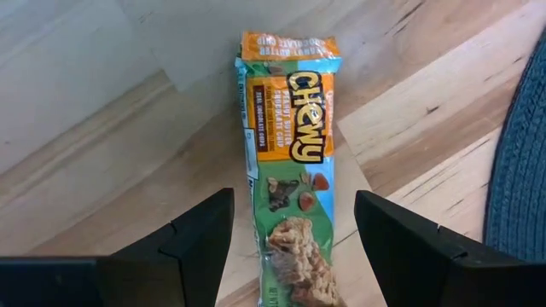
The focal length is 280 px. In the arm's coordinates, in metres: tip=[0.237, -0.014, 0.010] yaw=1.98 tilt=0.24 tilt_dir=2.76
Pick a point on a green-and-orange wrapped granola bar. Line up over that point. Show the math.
Green-and-orange wrapped granola bar: pixel (294, 170)
Where the gripper would land: (300, 203)
Error right in the picture ≈ -0.003 m
Error up in the picture ≈ 0.013 m
Picture right, in the arm's axes = (cos(yaw), sin(yaw)) = (cos(1.98), sin(1.98)) = (-0.398, 0.917)
Picture up, in the arm's axes = (-sin(yaw), cos(yaw)) = (-0.917, -0.398)
Move = error right · picture right + error up · picture up = -0.003 · (-0.398, 0.917) + 0.013 · (-0.917, -0.398) = (-0.011, -0.008) m
Goal = tip + move = (0.237, -0.014) + (-0.011, -0.008) = (0.226, -0.022) m
Length of the move = √((-0.011)² + (-0.008)²) = 0.014 m
Lined up to begin with (within 0.02 m)? 0.014 < 0.02, so yes
